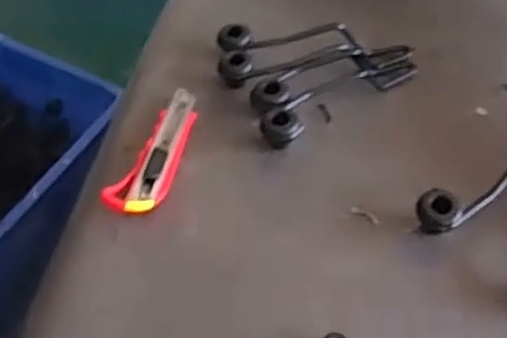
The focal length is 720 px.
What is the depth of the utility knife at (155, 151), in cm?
62.7
